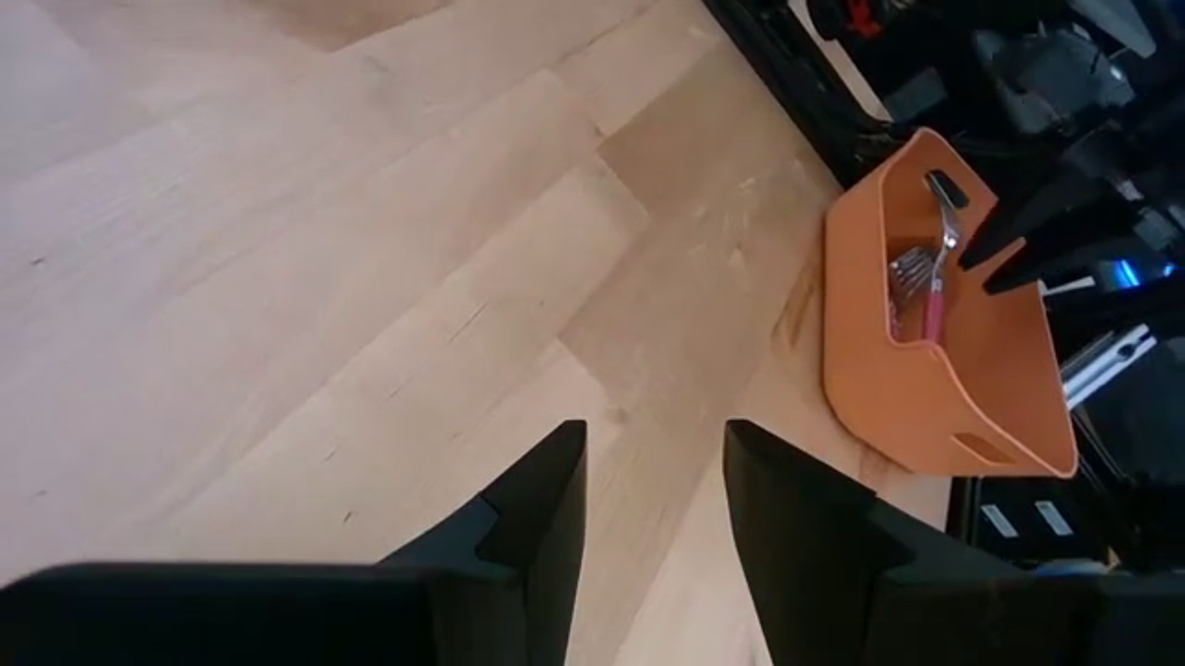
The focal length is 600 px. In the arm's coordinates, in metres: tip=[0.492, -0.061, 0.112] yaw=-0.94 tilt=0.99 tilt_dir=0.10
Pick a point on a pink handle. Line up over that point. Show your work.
Pink handle: at (935, 304)
Going straight down, the gripper lands at: (408, 526)
Error right in the picture ≈ 0.360 m
Error up in the picture ≈ 0.186 m
Picture right, in the arm's axes = (cos(yaw), sin(yaw)) = (cos(-0.94), sin(-0.94)) = (0.590, -0.808)
Picture up, in the arm's axes = (-sin(yaw), cos(yaw)) = (0.808, 0.590)
Move = error right × picture right + error up × picture up = 0.360 × (0.590, -0.808) + 0.186 × (0.808, 0.590) = (0.363, -0.181) m
New position = tip + move = (0.492, -0.061) + (0.363, -0.181) = (0.855, -0.242) m
Distance to move = √(0.363² + (-0.181)²) = 0.406 m
Already lined up (within 0.02 m)? 0.406 ≥ 0.02, so no
